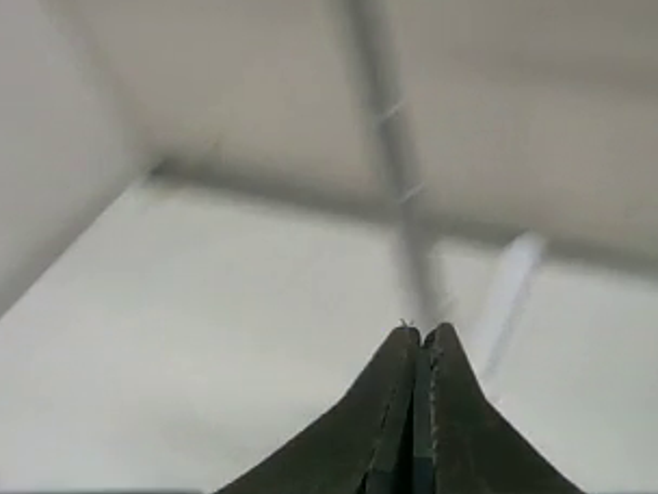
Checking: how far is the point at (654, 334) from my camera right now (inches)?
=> Roughly 28.2 in.
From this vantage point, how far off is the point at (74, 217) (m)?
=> Roughly 1.082 m.
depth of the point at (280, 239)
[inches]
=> Roughly 37.1 in.
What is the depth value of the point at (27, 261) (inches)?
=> Roughly 41.0 in.
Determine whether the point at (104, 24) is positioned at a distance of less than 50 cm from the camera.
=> No.
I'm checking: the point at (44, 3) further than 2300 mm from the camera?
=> No.
